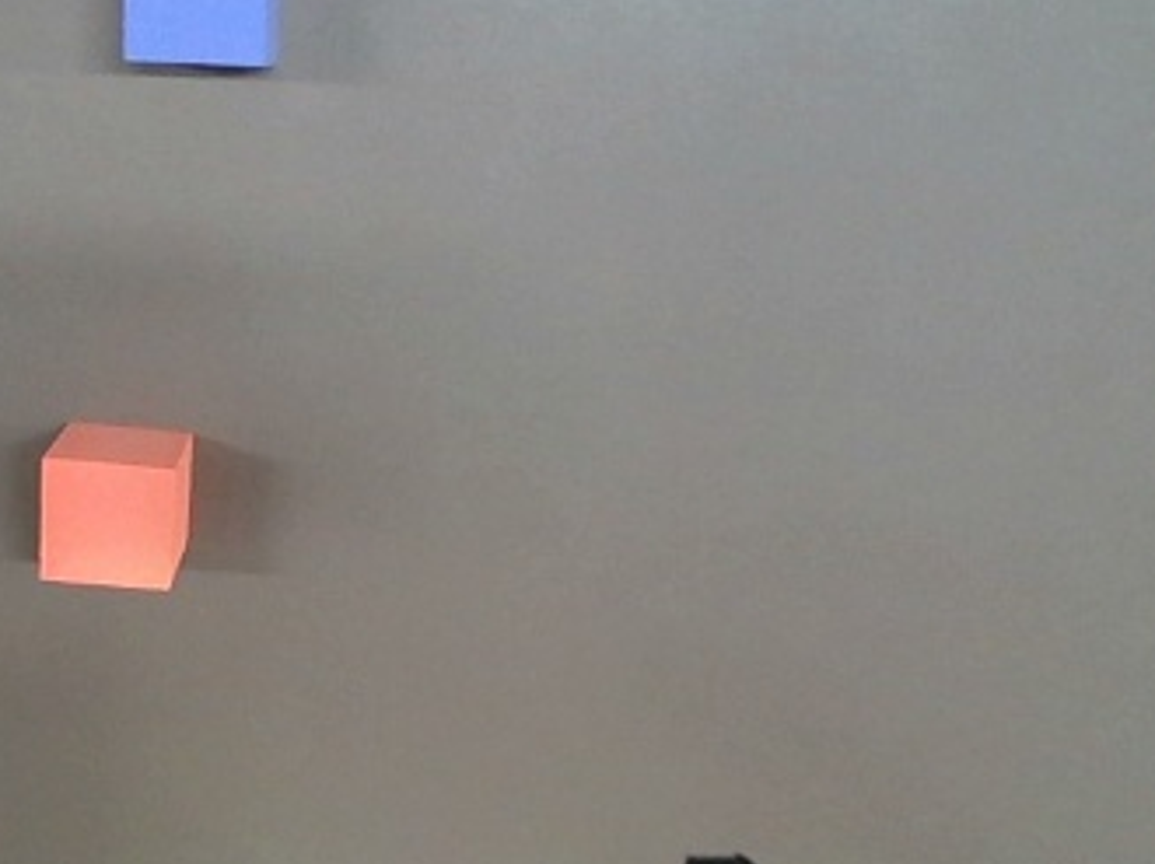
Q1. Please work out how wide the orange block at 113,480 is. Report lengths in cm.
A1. ~6.6 cm

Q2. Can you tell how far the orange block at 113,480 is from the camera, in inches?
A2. ~24.6 in

